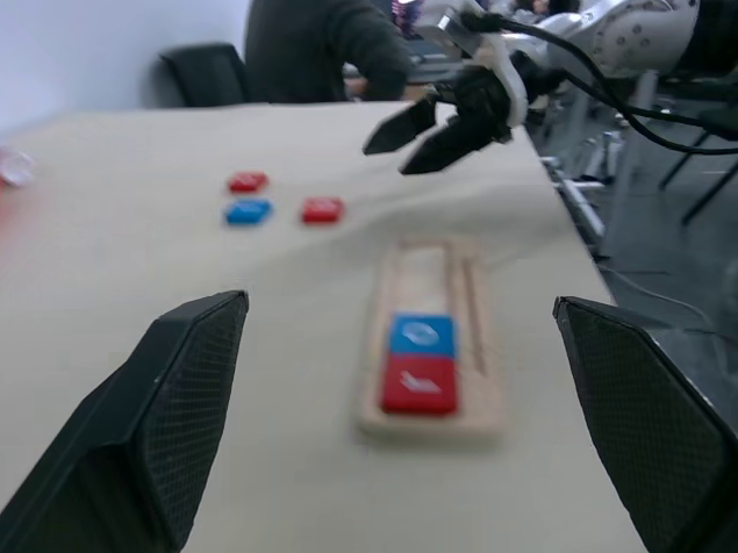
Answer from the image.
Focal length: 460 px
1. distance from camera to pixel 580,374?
9.2 centimeters.
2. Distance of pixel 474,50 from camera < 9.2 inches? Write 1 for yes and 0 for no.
0
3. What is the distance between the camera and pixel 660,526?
6.5 centimeters.
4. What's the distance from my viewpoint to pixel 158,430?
6.0 centimeters.
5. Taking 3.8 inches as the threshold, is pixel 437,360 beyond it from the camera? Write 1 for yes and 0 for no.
1
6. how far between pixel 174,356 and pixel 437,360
14.8 centimeters.
